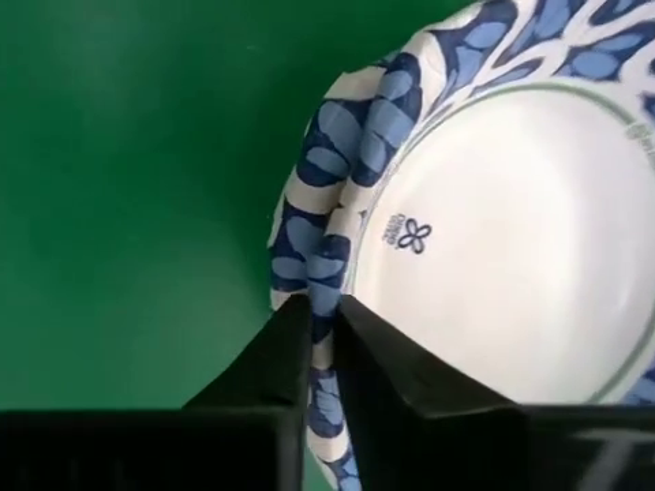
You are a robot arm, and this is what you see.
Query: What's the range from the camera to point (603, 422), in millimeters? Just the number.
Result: 37
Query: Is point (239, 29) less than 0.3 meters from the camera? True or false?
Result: true
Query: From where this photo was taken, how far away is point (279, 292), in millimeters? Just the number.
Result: 111
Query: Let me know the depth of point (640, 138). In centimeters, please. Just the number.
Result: 15.4
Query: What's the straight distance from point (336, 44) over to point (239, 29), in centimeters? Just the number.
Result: 3.1
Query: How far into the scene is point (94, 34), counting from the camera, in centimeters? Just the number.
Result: 12.2
